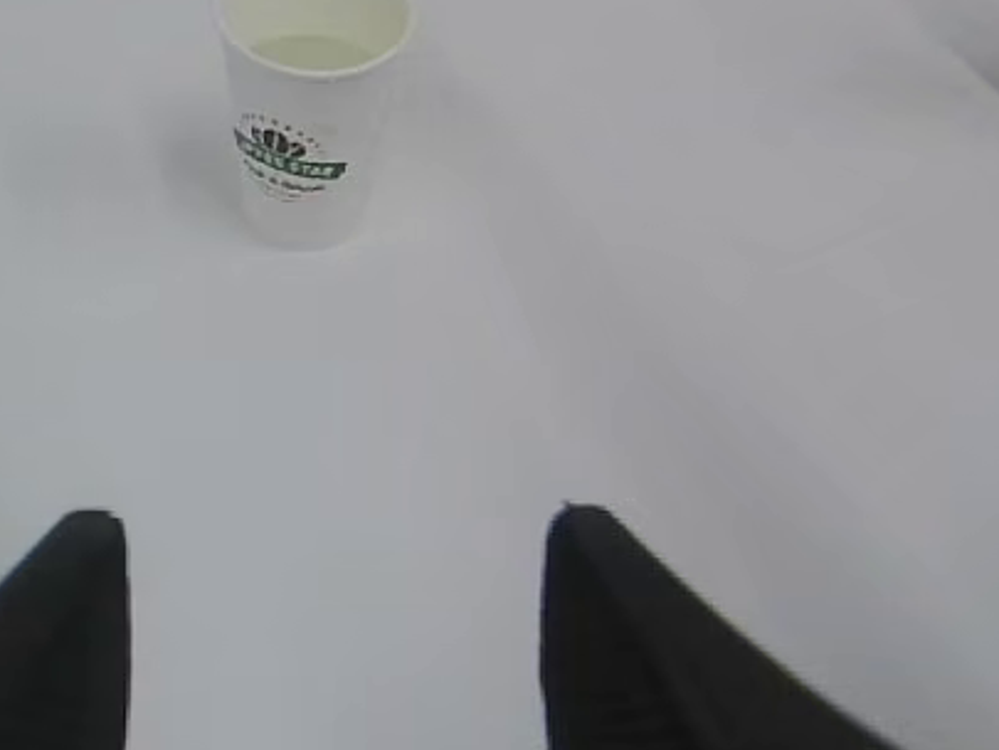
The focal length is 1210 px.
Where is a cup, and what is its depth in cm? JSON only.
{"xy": [316, 23], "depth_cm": 47.5}
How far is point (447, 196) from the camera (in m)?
0.512
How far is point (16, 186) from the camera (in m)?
0.507
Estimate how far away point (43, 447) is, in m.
0.420
